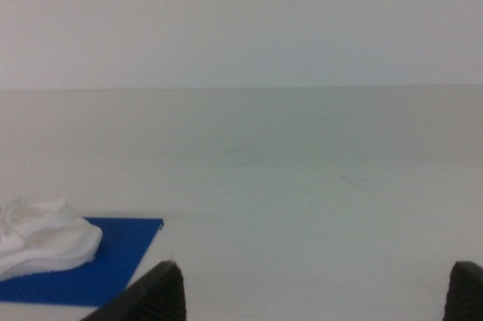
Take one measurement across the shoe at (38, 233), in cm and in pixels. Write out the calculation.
Physical size ≈ 5.8 cm
Opposite edges: (33, 203), (45, 271)
Apparent size = √((45 - 33)² + (271 - 203)²) = 69 px
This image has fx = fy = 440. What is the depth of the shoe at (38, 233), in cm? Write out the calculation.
Depth = focal length × physical size / apparent size = 440 × 5.8 / 69 = 37.0 cm
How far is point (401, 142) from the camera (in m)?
0.489
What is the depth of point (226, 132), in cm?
53.2
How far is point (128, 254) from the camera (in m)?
0.371
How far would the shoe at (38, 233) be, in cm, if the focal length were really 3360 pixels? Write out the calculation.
Depth = focal length × physical size / apparent size = 3360 × 5.8 / 69 = 282.4 cm
